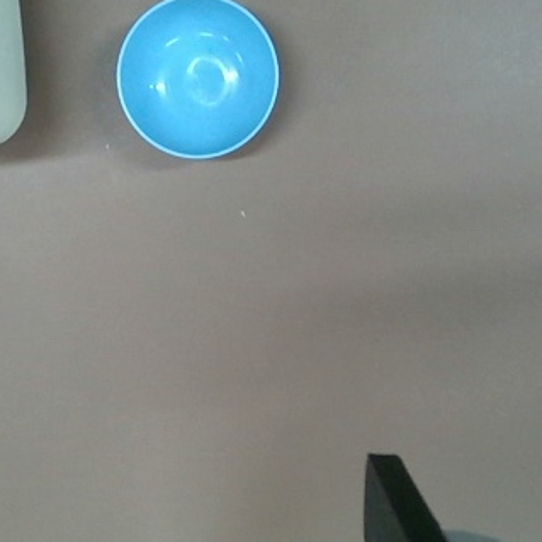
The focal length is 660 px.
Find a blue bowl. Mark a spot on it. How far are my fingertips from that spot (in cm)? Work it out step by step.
Where the fingertips would meet: pixel (171, 494), depth ≈ 16.4 cm
Blue bowl: pixel (197, 67), depth ≈ 57.8 cm
Forward = object depth - fingertip depth = 57.8 - 16.4 = 41.4 cm
Right of the fingertips ≈ -0.3 cm
Down from the fingertips ≈ -21.8 cm
Distance = sqrt(forward^2 + right^2 + down^2) = sqrt(41.4^2 + (-0.3)^2 + (-21.8)^2) = 46.8 cm
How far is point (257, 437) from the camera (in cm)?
65.0
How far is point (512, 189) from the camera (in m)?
0.611
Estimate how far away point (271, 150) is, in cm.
61.0
